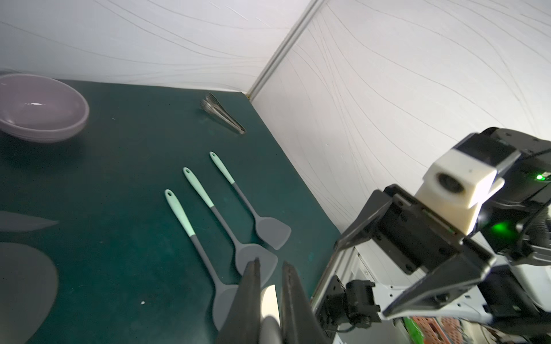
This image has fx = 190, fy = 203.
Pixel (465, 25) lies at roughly 499 millimeters from the camera.
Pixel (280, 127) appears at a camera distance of 868 millimeters.
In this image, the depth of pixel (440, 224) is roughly 192 millimeters.
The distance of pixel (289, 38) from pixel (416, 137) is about 558 millimeters.
